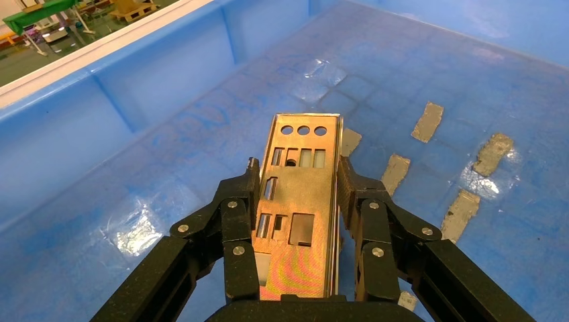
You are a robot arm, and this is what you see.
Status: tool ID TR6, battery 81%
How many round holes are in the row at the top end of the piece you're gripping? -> There are three round holes in the row.
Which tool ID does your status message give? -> The tool ID is TR6.
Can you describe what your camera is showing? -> Black gripper fingers are holding a flat metal piece with cut-out holes above a large blue bin that has several worn greyish strips stuck to its floor.
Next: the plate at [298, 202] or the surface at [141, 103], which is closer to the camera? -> The plate at [298, 202].
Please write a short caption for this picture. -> A gripper holds a perforated metal piece over a blue bin.
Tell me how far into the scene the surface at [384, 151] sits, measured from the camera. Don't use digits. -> Twenty-three centimetres.
